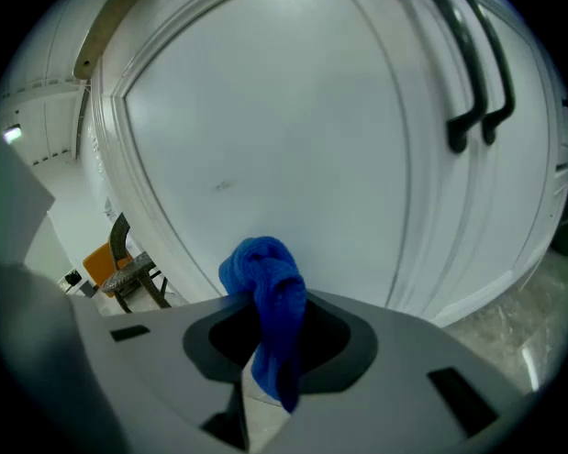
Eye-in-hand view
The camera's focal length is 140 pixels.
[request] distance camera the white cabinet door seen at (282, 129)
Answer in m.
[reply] about 0.057 m
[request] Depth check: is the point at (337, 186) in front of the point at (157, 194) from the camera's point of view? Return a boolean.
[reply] true
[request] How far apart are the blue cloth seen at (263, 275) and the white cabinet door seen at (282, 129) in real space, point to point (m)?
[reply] about 0.080 m
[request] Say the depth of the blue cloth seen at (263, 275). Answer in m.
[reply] about 0.082 m
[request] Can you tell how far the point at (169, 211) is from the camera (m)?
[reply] about 0.097 m
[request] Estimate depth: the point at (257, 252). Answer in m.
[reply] about 0.088 m
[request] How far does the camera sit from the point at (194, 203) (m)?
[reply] about 0.088 m
